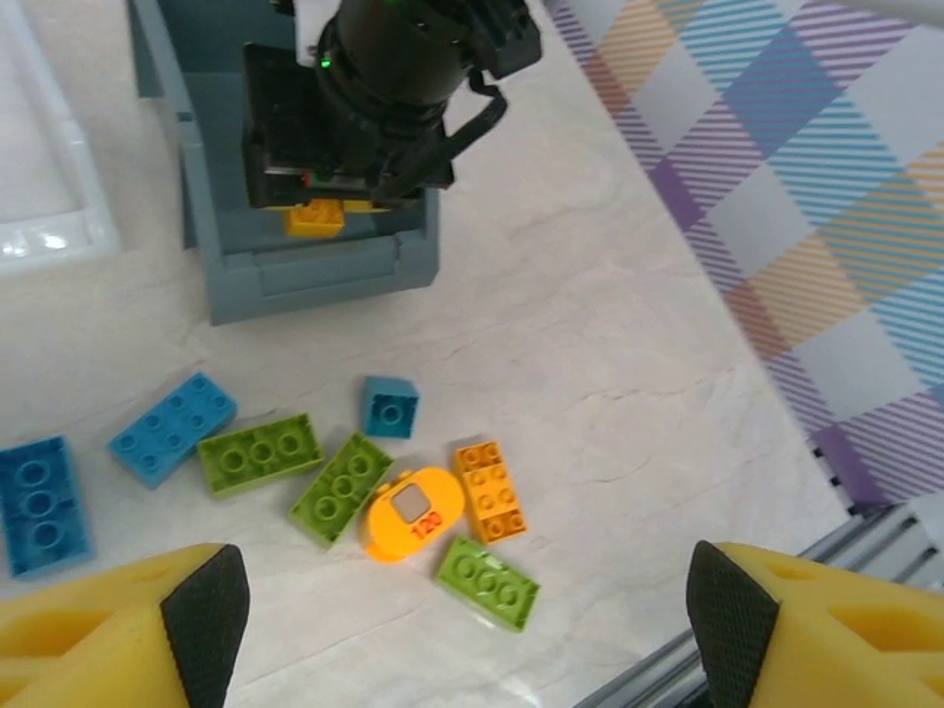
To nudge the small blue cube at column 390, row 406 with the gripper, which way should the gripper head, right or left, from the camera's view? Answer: Left
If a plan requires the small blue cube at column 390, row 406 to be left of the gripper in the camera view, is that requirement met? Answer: Yes
